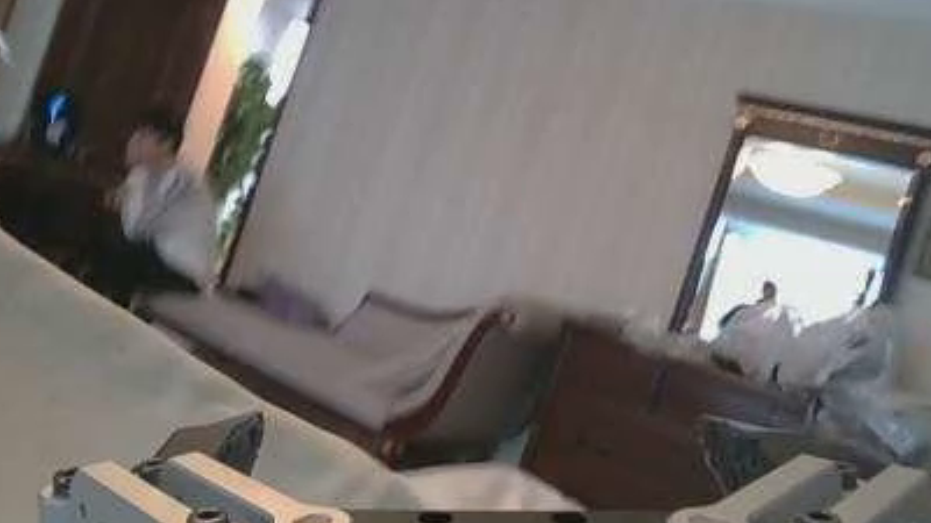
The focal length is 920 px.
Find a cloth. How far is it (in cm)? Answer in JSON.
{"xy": [171, 215], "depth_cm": 388.3}
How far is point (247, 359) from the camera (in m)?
3.686
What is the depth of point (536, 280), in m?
3.909
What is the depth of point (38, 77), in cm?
479.3
